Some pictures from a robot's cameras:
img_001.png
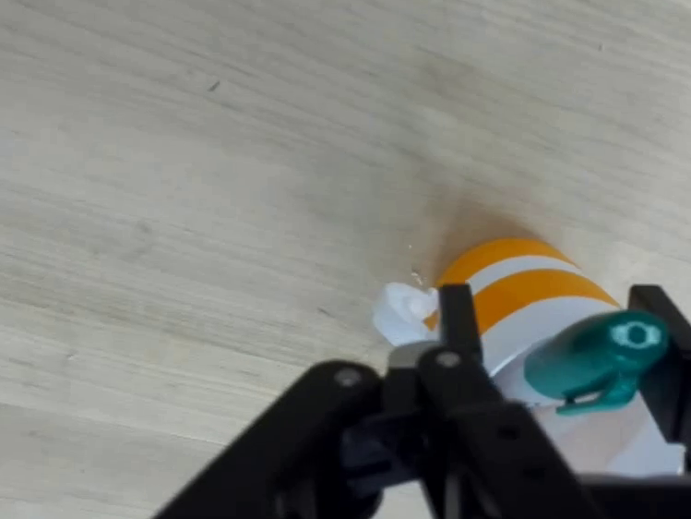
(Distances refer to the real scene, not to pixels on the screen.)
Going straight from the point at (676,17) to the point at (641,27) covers 0.013 m.
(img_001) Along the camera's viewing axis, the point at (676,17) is 0.225 m out.
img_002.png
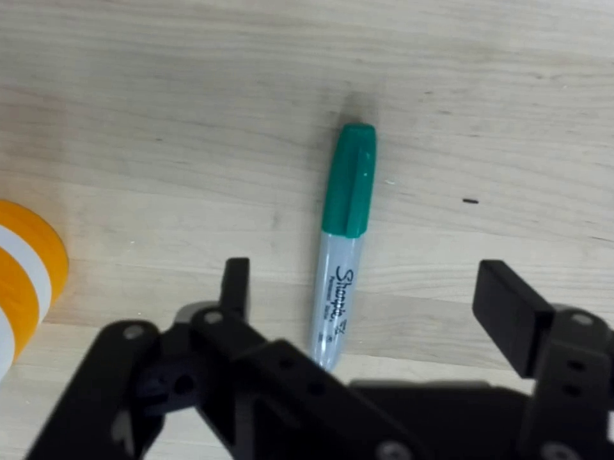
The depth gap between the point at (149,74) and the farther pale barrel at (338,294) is 0.042 m.
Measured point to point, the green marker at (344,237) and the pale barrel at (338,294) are 0.034 m apart.
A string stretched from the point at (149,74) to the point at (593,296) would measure 0.258 m.
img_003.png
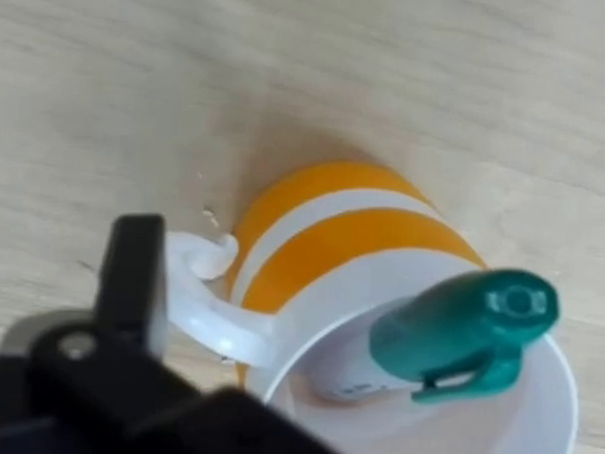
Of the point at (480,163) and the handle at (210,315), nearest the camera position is the handle at (210,315).
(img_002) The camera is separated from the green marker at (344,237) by 0.229 m.
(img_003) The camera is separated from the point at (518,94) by 0.279 m.
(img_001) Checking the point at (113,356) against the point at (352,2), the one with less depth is the point at (352,2).
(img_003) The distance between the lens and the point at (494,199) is 0.292 m.
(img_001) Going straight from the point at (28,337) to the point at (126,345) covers 0.033 m.
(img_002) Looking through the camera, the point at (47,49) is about 0.194 m away.
